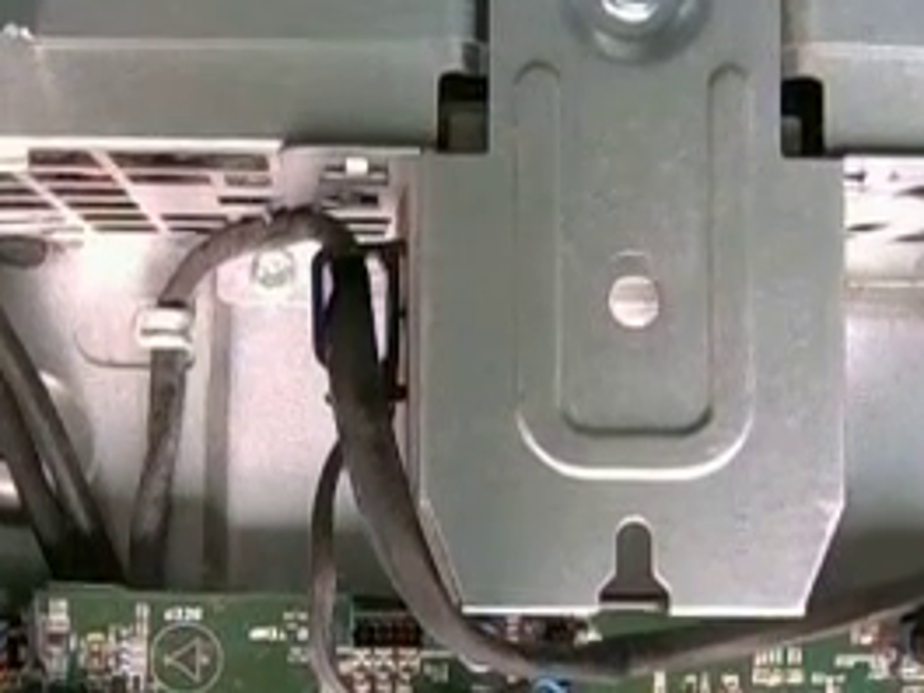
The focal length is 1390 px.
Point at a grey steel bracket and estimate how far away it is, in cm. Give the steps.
Pixel: (631, 267)
Edges: (411, 248), (841, 248)
Span in pixels = 841 − 411 = 430 px
True span ≈ 4.9 cm
Depth = focal length × true span ÷ span in pixels = 1390 × 4.9 ÷ 430 = 15.8 cm
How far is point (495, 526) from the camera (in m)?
0.156
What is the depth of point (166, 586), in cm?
25.1
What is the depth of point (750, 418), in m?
0.156
